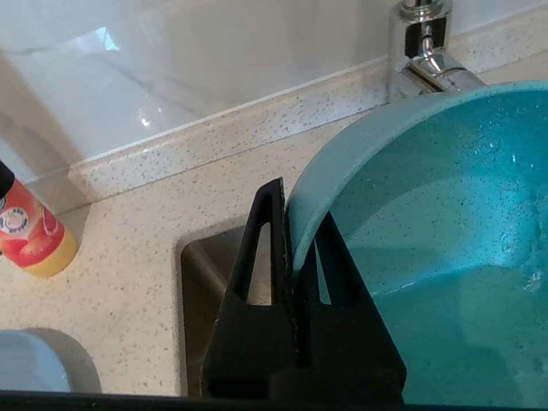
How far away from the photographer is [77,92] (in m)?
0.337

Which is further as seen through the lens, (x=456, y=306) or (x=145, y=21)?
(x=145, y=21)

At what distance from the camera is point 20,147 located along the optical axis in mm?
362

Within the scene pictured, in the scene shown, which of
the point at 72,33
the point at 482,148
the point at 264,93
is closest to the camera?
the point at 482,148

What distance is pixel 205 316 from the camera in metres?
0.331

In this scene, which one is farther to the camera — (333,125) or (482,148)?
(333,125)

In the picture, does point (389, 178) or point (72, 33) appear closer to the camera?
point (389, 178)

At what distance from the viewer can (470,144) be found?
13.3cm

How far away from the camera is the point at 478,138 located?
130mm

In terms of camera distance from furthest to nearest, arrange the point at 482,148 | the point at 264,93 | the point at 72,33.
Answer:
the point at 264,93, the point at 72,33, the point at 482,148

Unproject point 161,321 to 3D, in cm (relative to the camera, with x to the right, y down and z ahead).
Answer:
(-8.9, 9.2, 28.7)

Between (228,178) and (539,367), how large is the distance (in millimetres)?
301

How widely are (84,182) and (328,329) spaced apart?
1.288 ft

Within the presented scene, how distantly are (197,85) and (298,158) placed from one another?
0.123 m

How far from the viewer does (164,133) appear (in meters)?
0.385

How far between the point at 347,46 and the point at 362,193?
26.6 cm

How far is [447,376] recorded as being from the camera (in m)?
0.140

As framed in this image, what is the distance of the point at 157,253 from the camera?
33.7 cm

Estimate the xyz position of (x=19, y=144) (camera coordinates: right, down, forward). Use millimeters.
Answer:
(-260, -63, 360)

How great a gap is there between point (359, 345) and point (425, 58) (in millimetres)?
285

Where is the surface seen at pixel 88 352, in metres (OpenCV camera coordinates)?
(-0.147, 0.117, 0.282)

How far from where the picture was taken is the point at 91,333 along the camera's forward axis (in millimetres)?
293

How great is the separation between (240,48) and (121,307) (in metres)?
0.254
